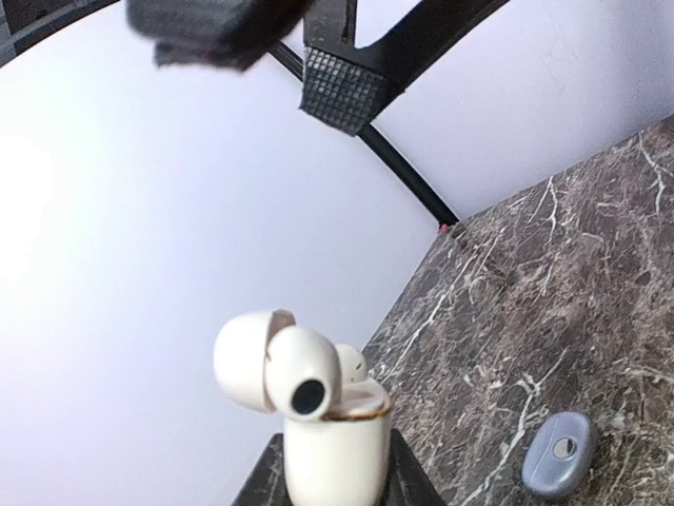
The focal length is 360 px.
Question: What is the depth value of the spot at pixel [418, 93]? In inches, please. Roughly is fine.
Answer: ~26 inches

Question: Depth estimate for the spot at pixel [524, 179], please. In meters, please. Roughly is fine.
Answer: ~0.63 meters

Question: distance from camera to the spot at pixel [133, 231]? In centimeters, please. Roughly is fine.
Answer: ~54 centimeters

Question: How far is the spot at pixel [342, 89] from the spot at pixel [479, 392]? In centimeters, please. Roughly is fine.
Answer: ~33 centimeters

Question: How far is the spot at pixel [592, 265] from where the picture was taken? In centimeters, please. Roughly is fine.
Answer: ~30 centimeters

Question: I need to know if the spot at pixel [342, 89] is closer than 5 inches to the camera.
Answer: yes

